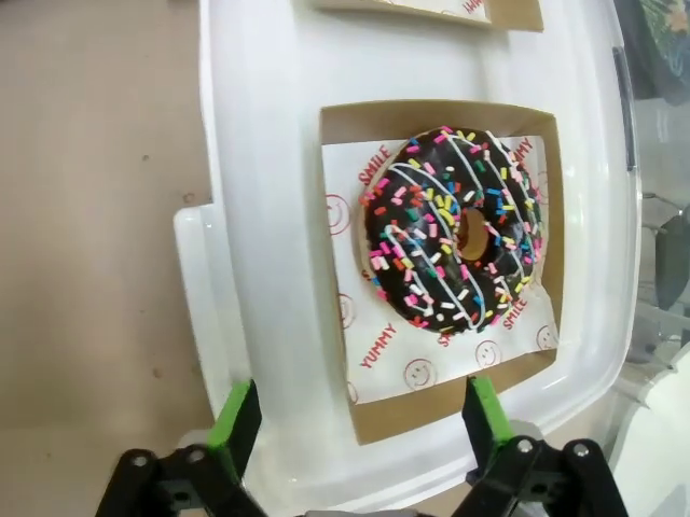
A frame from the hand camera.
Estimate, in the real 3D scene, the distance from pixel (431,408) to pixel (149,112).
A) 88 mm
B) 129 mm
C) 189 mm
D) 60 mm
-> C
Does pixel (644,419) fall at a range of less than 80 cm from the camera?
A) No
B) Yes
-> B
